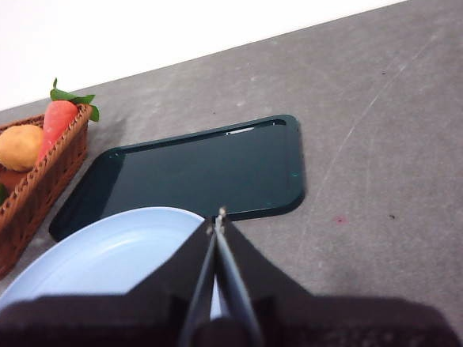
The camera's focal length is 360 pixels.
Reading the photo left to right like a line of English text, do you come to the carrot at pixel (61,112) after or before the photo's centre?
Before.

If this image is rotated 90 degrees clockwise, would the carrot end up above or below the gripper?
Above.

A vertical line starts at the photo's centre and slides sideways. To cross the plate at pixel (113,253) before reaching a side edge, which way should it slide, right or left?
Left.

